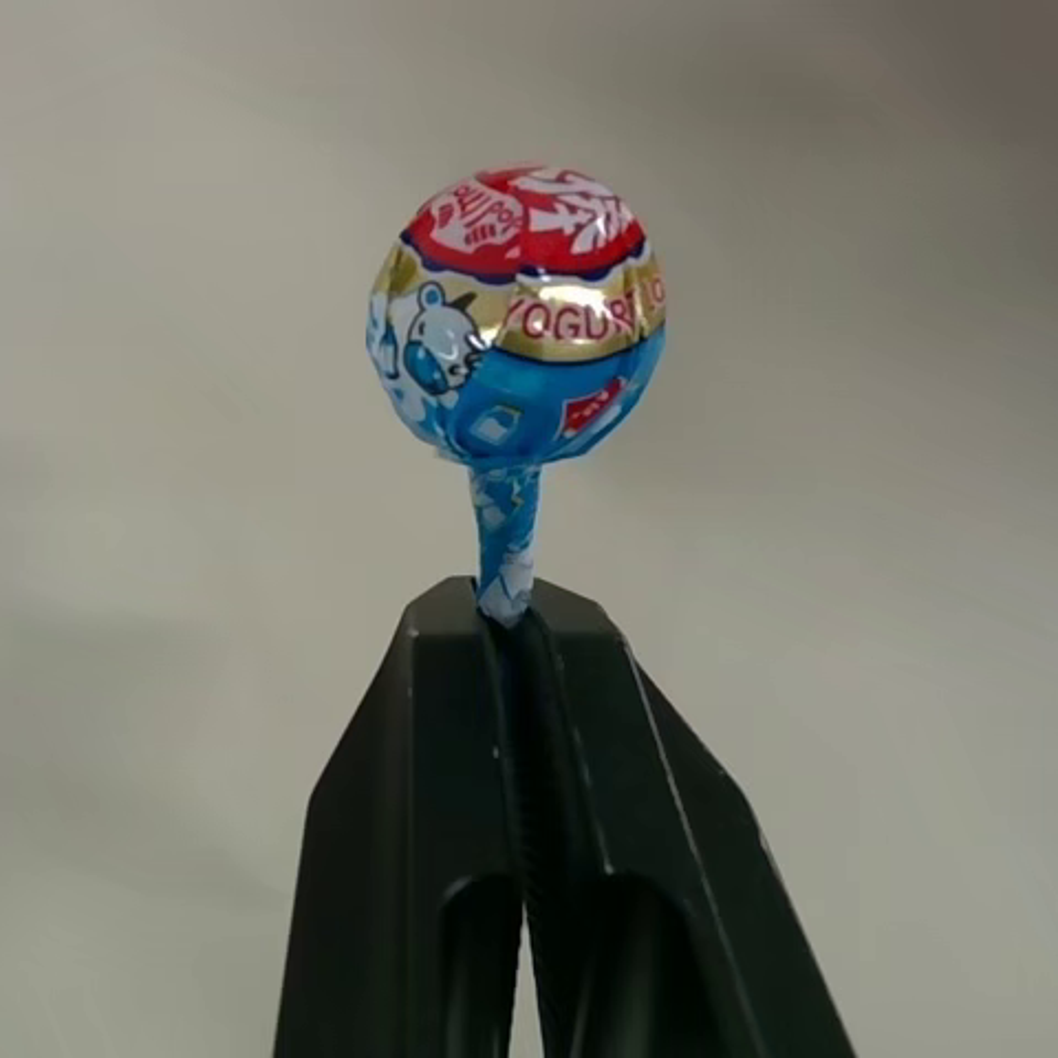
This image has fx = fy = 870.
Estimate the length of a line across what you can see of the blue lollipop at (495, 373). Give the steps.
Real size ~ 2.5 cm
Edge pixels: (370, 305), (606, 433)
Size in pixels = sqrt((606 - 370)**2 + (433 - 305)**2) = 268 px
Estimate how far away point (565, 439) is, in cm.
7.6
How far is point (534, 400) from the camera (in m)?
0.07
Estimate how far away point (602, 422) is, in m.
0.08
